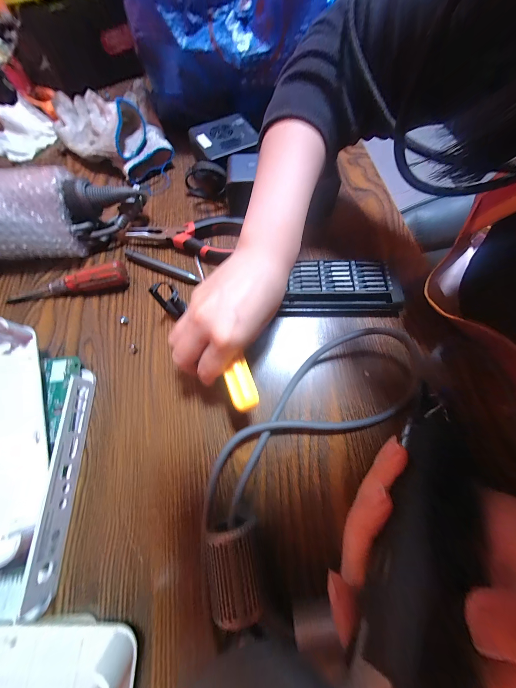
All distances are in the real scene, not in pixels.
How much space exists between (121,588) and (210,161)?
1.359ft

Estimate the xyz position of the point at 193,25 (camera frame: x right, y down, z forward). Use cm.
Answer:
(-7.3, -36.3, 25.2)

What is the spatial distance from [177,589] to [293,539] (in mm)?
87

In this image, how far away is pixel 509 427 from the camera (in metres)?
0.200

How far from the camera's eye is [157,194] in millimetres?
314

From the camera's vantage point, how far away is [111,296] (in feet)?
0.832

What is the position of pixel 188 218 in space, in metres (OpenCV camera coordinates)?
(-0.094, -0.170, 0.299)

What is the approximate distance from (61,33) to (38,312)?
0.472 metres

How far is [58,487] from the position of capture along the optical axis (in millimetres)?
172

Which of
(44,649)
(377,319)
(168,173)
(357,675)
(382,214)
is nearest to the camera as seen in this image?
(357,675)

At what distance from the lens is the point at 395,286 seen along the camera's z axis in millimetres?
233

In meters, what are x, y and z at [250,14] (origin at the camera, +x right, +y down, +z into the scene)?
(-0.008, -0.373, 0.250)

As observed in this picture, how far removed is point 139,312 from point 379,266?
272 millimetres

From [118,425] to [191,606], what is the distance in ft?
0.462

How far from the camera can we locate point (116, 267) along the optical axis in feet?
0.793

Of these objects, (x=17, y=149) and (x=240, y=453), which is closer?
(x=240, y=453)

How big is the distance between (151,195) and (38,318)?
21.3 cm

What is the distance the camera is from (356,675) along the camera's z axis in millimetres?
65

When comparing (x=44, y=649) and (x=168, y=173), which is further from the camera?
(x=168, y=173)

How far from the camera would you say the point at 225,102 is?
300 mm

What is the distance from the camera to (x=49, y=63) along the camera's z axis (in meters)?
0.386

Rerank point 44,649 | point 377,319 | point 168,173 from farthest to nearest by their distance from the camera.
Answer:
point 168,173, point 377,319, point 44,649

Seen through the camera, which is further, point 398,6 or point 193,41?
point 193,41
